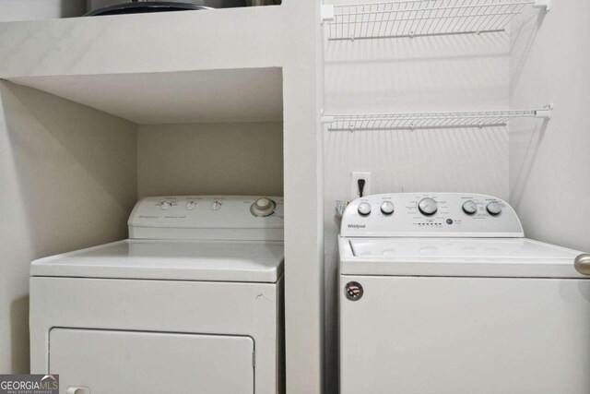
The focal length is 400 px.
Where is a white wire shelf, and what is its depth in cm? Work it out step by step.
Location: (429, 119)
Endpoints: (324, 123), (550, 115)
Span in the image = sqrt((550 - 324)**2 + (123 - 115)**2) = 226 px
True span ~ 85.0 cm
Depth = focal length * true span / span in the image = 400 * 85.0 / 226 = 150.4 cm
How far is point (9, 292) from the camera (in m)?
0.996
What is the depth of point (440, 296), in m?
0.902
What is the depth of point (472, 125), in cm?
149.8
